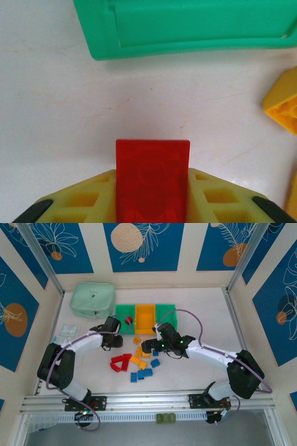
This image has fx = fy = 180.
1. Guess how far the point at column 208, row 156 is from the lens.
13 centimetres
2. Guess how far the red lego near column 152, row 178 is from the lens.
8 centimetres
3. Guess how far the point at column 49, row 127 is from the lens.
12 centimetres
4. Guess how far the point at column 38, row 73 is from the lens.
12 centimetres
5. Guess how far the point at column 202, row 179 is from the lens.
8 centimetres
